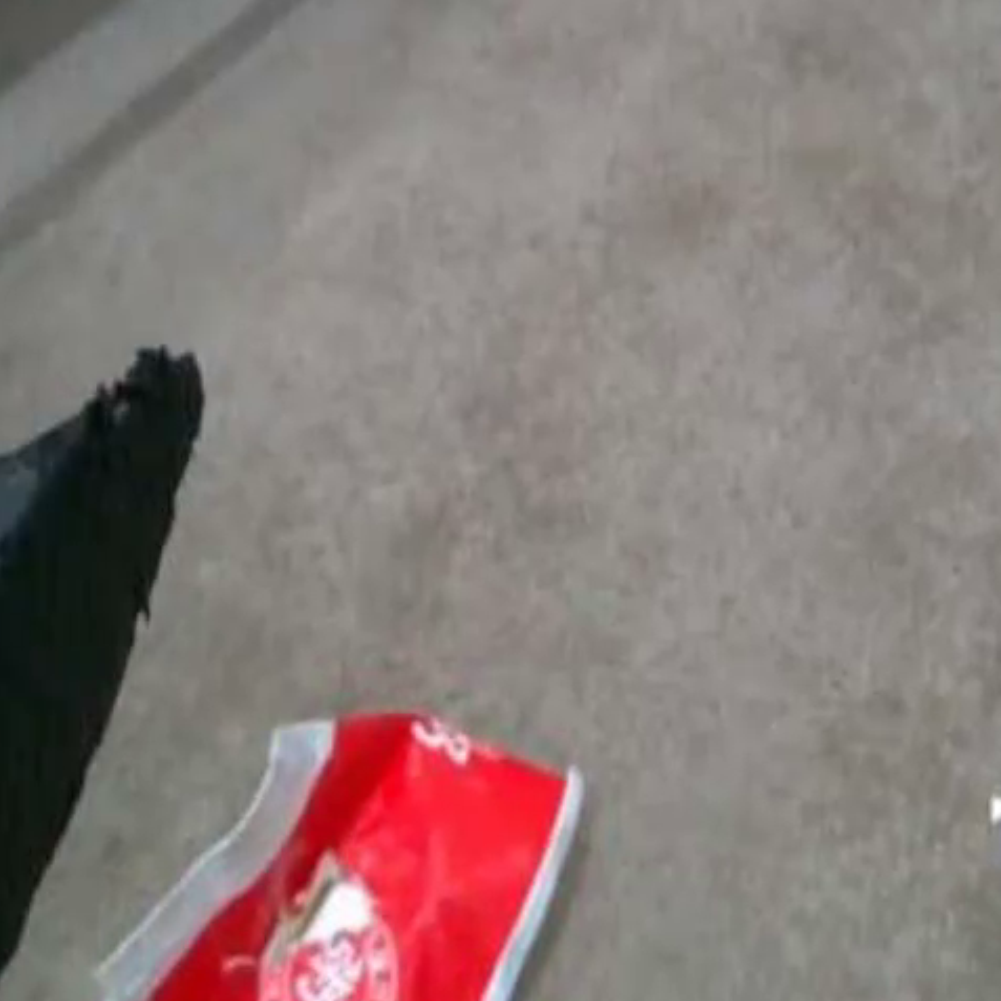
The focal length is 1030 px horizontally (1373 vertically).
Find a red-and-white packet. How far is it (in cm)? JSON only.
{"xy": [361, 922], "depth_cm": 29.5}
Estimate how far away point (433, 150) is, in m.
0.636
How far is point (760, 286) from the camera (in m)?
0.508
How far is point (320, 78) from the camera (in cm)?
72.2
